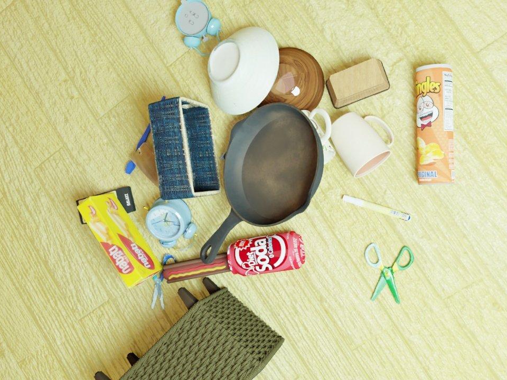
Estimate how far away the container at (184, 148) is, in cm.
94.9
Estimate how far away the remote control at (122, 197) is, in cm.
106.9
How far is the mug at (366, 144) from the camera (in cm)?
90.5
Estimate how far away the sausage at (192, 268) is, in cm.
100.2
